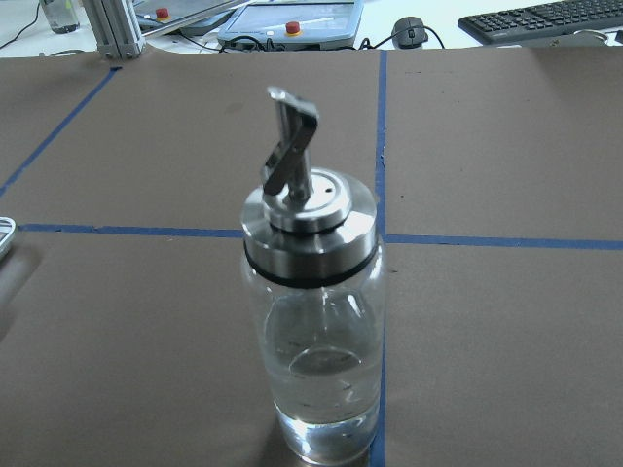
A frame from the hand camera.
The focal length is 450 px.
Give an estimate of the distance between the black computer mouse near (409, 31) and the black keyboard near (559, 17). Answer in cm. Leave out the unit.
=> 32.2
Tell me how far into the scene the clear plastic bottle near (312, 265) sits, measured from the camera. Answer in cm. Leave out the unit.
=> 15.6
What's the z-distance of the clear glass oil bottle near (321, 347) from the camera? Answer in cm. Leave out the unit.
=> 18.3
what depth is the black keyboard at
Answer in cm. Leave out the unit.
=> 93.3
